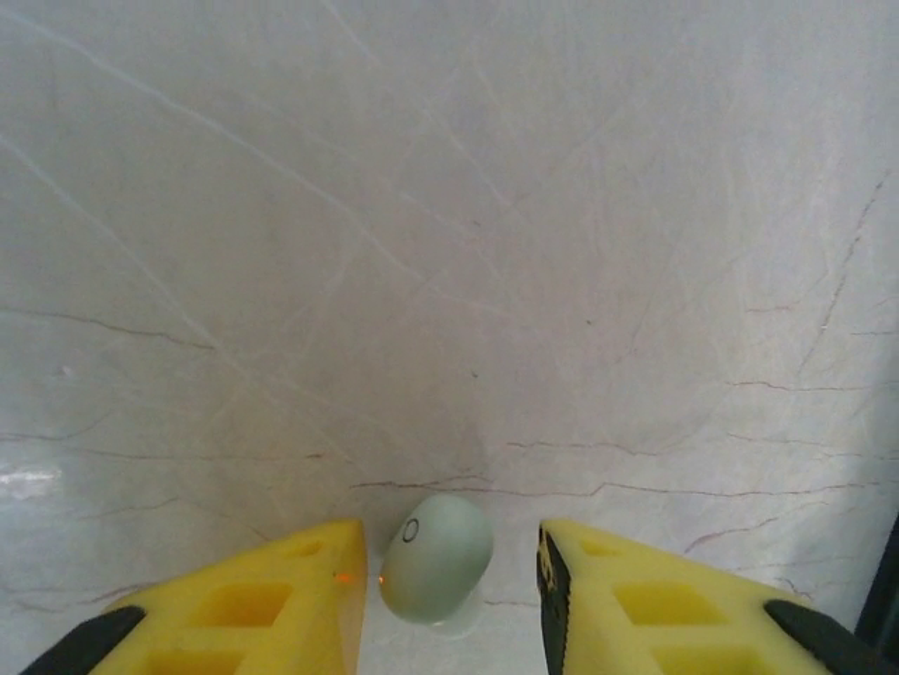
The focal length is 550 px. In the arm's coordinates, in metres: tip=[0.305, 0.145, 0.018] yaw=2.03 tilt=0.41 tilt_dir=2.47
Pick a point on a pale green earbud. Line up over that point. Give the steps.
Pale green earbud: at (437, 558)
Going straight down, the gripper lands at: (451, 547)
Offset right in the image ≈ -0.003 m
Offset up in the image ≈ 0.000 m
Image right, in the arm's axes = (cos(yaw), sin(yaw)) = (cos(2.03), sin(2.03)) = (-0.443, 0.896)
Image up, in the arm's axes = (-sin(yaw), cos(yaw)) = (-0.896, -0.443)
Move = offset right * image right + offset up * image up = -0.003 * (-0.443, 0.896) + 0.000 * (-0.896, -0.443) = (0.001, -0.003) m
Goal = tip + move = (0.305, 0.145) + (0.001, -0.003) = (0.306, 0.142) m
Distance to move = sqrt(0.001^2 + (-0.003)^2) = 0.003 m
Lined up before the move (within 0.02 m)? 0.003 < 0.02, so yes
